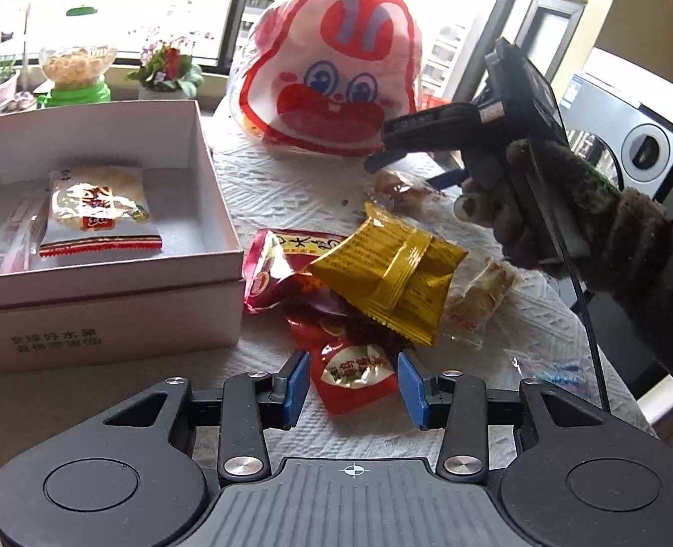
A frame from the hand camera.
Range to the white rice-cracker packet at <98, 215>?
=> 206 millimetres or so.
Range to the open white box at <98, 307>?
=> 136 millimetres or so.
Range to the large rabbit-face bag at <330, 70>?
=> 332 millimetres or so.
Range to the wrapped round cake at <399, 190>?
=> 363 millimetres or so.
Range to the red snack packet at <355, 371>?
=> 183 millimetres or so.
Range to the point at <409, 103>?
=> 388 millimetres or so.
